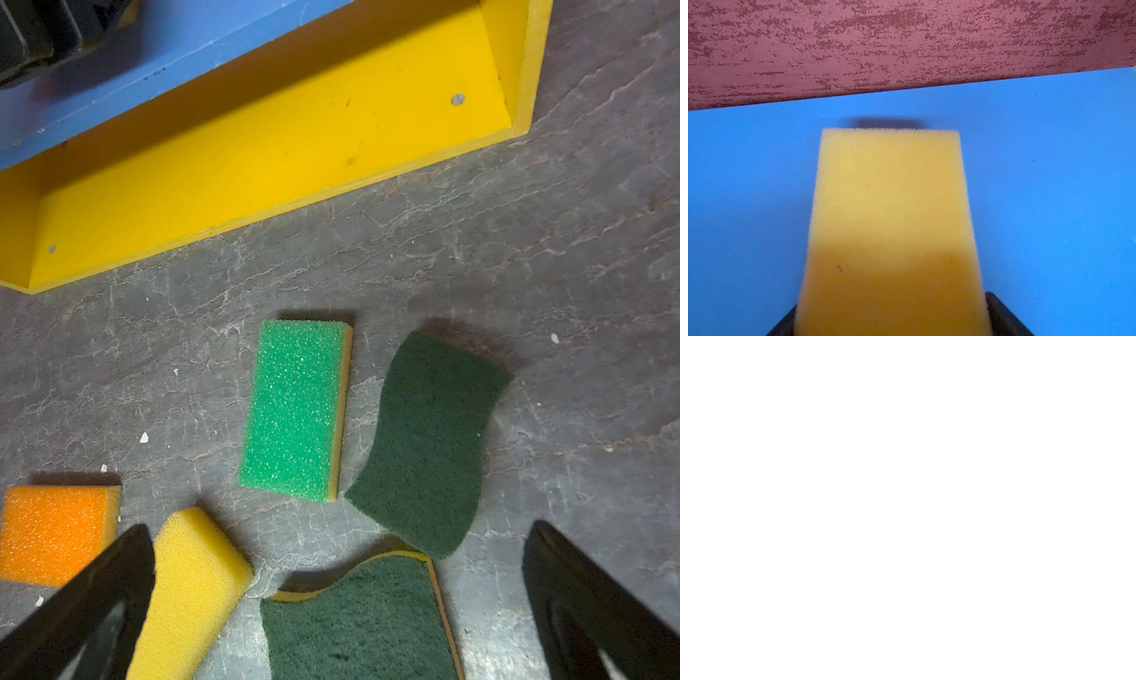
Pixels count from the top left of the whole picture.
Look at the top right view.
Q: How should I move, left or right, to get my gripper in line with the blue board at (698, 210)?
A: left
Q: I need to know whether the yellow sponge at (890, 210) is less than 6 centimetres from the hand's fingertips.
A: yes
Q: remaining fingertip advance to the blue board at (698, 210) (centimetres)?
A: about 3.9 centimetres
